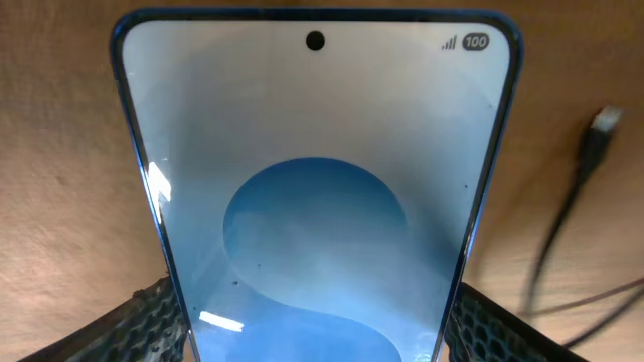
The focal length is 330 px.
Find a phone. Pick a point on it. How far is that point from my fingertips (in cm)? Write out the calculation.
Where the fingertips would meet: at (319, 297), depth ≈ 9.5 cm
Phone: at (316, 115), depth ≈ 6.3 cm
Ahead = object depth - fingertip depth = 6.3 - 9.5 = -3.2 cm
Right of the fingertips ≈ 0.0 cm
Down from the fingertips ≈ -4.6 cm
Distance = sqrt(ahead^2 + right^2 + down^2) = sqrt((-3.2)^2 + 0.0^2 + (-4.6)^2) = 5.6 cm
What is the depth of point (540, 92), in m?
0.14
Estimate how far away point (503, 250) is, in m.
0.17
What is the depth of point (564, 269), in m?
0.19
